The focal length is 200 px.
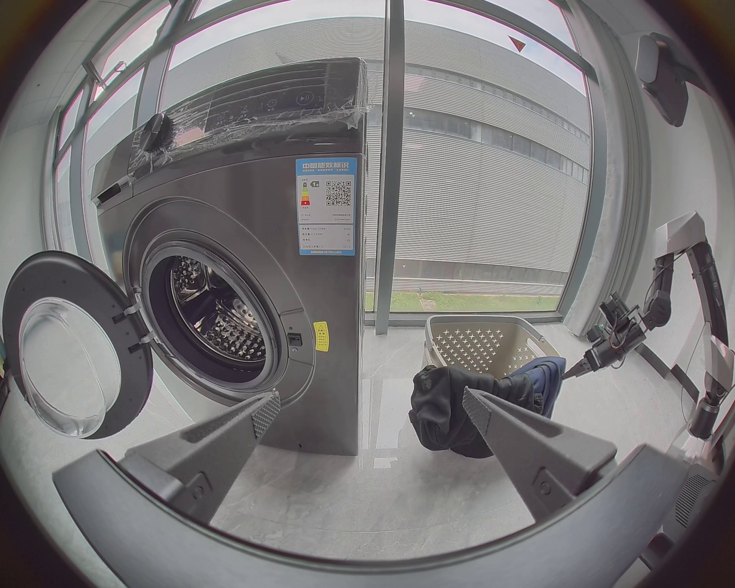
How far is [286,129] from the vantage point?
16.3 centimetres

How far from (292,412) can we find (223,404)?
194 millimetres

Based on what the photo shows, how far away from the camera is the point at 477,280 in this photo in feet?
3.674

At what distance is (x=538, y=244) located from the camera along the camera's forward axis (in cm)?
101.7

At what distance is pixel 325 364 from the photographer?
0.307 m

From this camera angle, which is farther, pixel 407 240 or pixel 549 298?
pixel 549 298

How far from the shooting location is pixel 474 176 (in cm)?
85.6

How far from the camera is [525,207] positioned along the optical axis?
918 mm

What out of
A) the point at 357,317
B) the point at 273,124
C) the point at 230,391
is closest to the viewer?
the point at 273,124

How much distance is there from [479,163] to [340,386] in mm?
1149

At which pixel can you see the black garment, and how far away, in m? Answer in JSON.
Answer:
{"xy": [444, 405], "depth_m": 0.355}

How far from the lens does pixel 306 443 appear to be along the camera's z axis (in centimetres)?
45.2

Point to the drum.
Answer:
(219, 317)

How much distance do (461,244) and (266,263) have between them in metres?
1.040

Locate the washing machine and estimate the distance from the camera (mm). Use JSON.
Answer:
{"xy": [229, 229], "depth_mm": 218}

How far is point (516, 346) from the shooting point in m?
0.584

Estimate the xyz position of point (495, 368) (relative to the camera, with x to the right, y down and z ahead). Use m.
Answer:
(0.500, 0.296, 0.661)

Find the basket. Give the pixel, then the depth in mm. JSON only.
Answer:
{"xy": [491, 322], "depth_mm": 595}

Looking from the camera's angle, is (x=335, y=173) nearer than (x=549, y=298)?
Yes

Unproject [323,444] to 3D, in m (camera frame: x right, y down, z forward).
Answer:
(-0.117, 0.412, 0.450)

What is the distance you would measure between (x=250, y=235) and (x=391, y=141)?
0.743 m
